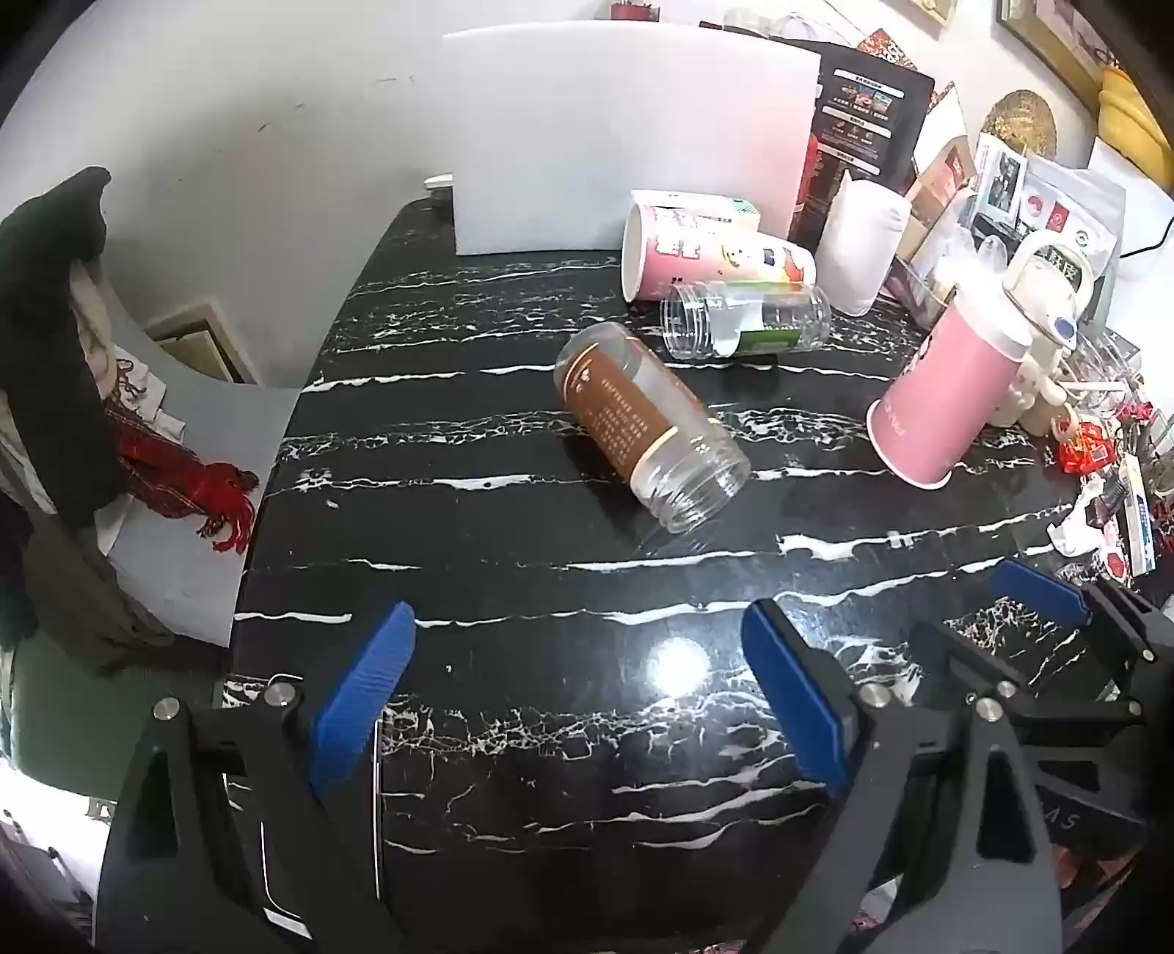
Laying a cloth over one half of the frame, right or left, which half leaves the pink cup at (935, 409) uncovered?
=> left
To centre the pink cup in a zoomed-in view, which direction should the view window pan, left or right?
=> right
